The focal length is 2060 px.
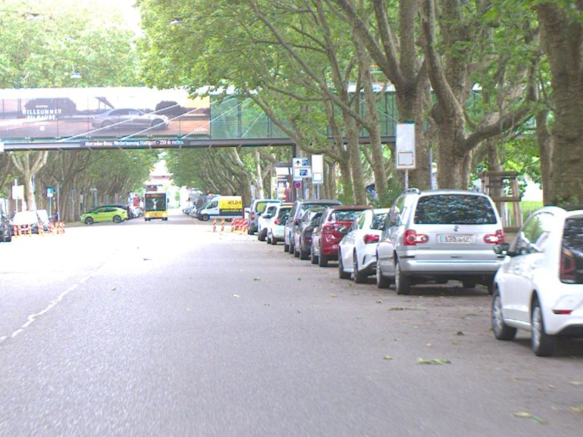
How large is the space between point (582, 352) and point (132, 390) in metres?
6.31

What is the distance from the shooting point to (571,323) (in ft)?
64.2

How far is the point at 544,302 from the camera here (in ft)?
66.7

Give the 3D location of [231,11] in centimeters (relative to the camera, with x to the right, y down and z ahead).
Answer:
(-220, -755, 7538)

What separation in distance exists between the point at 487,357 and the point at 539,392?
11.7 ft

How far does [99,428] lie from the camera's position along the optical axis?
529 inches

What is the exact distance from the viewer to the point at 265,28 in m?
78.9

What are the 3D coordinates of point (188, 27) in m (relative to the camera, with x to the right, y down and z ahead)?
(-3.87, -7.11, 77.06)

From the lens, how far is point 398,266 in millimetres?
36317

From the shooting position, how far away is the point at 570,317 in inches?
769

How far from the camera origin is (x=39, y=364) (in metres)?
18.5

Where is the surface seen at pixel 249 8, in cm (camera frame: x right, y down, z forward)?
(-153, -763, 7541)

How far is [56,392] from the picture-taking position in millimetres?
15892

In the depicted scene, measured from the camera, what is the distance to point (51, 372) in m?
17.7
